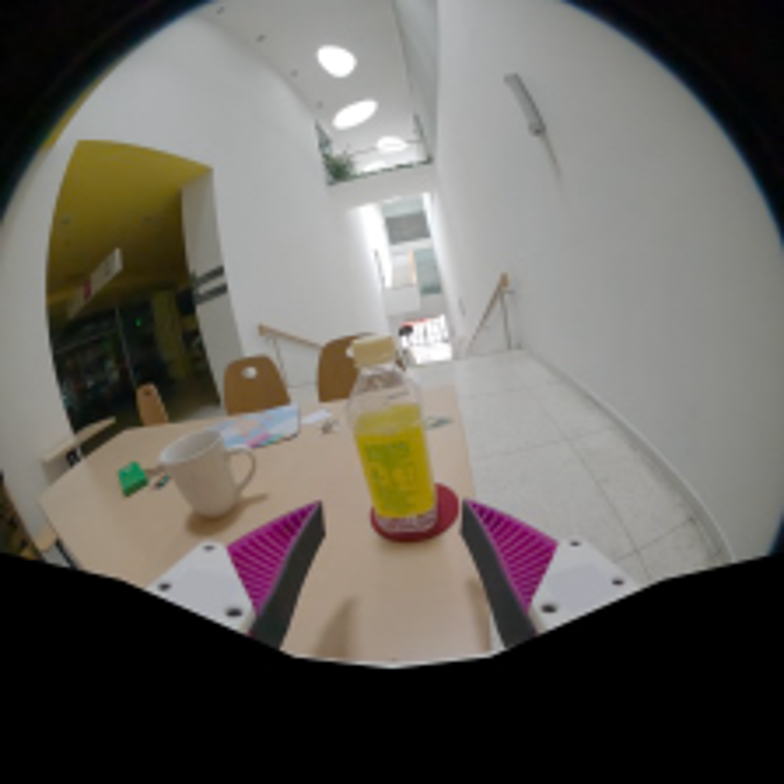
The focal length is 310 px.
To grasp the bottle, what opening width is needed, in centimeters? Format: JSON -> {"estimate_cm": 5.2}
Guess how far the bottle is from the lens. Measure in centimeters. Format: JSON -> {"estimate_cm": 22.9}
